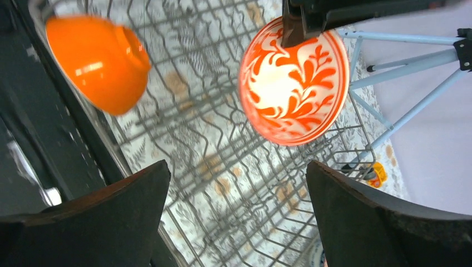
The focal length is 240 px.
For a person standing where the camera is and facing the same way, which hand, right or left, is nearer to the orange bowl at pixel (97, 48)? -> Left
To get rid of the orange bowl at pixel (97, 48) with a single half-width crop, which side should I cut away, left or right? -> Left
